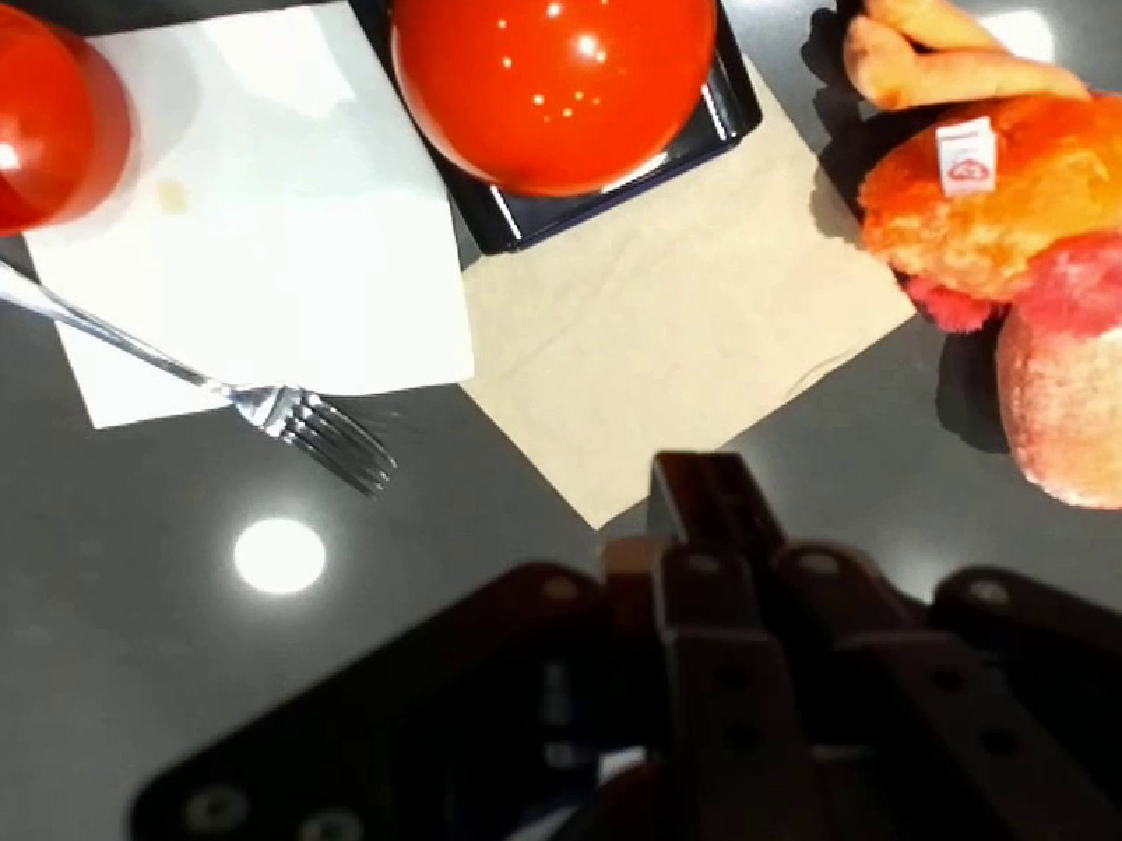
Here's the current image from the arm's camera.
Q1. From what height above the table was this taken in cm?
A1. The camera is at 38.7 cm.

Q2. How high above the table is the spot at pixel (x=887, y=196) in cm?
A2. It's 4.3 cm up.

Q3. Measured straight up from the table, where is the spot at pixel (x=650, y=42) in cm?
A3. It's 10.8 cm up.

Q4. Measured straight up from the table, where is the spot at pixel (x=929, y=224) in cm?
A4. Its height is 5.3 cm.

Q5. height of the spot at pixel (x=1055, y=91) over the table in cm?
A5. It's 4.6 cm up.

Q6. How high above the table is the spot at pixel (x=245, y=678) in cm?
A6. It's 0.0 cm up.

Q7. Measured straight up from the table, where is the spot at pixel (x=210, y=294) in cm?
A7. Its height is 0.0 cm.

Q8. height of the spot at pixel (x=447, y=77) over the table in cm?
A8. It's 10.6 cm up.

